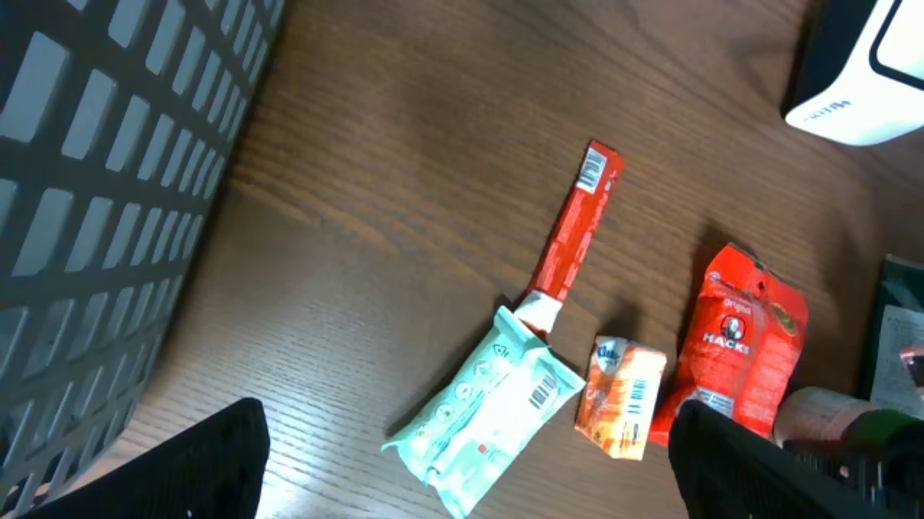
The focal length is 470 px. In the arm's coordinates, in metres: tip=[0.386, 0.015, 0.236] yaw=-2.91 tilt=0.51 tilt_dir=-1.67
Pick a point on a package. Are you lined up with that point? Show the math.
Package: at (745, 336)
Going straight down, the gripper lands at: (400, 315)
Error right in the picture: about 0.241 m
Error up in the picture: about -0.012 m
Picture right, in the arm's axes = (cos(yaw), sin(yaw)) = (cos(-2.91), sin(-2.91)) = (-0.973, -0.230)
Picture up, in the arm's axes = (-sin(yaw), cos(yaw)) = (0.230, -0.973)
Move = error right * picture right + error up * picture up = 0.241 * (-0.973, -0.230) + (-0.012) * (0.230, -0.973) = (-0.237, -0.044) m
New position = tip + move = (0.386, 0.015) + (-0.237, -0.044) = (0.149, -0.029) m
Length of the move = sqrt((-0.237)^2 + (-0.044)^2) = 0.241 m
Lined up (within 0.02 m)? 0.241 >= 0.02, so no
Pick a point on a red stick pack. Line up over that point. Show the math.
Red stick pack: at (604, 165)
Going straight down, the gripper lands at: (400, 315)
Error right in the picture: about 0.150 m
Error up in the picture: about 0.115 m
Picture right, in the arm's axes = (cos(yaw), sin(yaw)) = (cos(-2.91), sin(-2.91)) = (-0.973, -0.230)
Picture up, in the arm's axes = (-sin(yaw), cos(yaw)) = (0.230, -0.973)
Move = error right * picture right + error up * picture up = 0.150 * (-0.973, -0.230) + 0.115 * (0.230, -0.973) = (-0.119, -0.146) m
New position = tip + move = (0.386, 0.015) + (-0.119, -0.146) = (0.267, -0.131) m
Length of the move = sqrt((-0.119)^2 + (-0.146)^2) = 0.188 m
Lined up already (within 0.02 m)? 0.188 >= 0.02, so no
